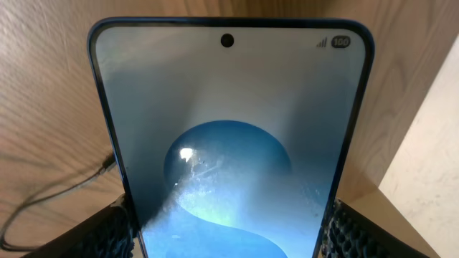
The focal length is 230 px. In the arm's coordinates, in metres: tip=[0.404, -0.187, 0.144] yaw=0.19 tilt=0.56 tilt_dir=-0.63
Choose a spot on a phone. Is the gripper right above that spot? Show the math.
Phone: at (232, 92)
Where the gripper would land: (228, 211)
Offset right in the picture ≈ 0.008 m
Offset up in the picture ≈ 0.047 m
Picture right, in the arm's axes = (cos(yaw), sin(yaw)) = (cos(0.19), sin(0.19)) = (0.982, 0.189)
Picture up, in the arm's axes = (-sin(yaw), cos(yaw)) = (-0.189, 0.982)
Move = offset right * picture right + offset up * picture up = 0.008 * (0.982, 0.189) + 0.047 * (-0.189, 0.982) = (-0.001, 0.048) m
New position = tip + move = (0.404, -0.187) + (-0.001, 0.048) = (0.403, -0.139) m
Distance to move = sqrt((-0.001)^2 + 0.048^2) = 0.048 m
Lined up (within 0.02 m)? 0.048 >= 0.02, so no
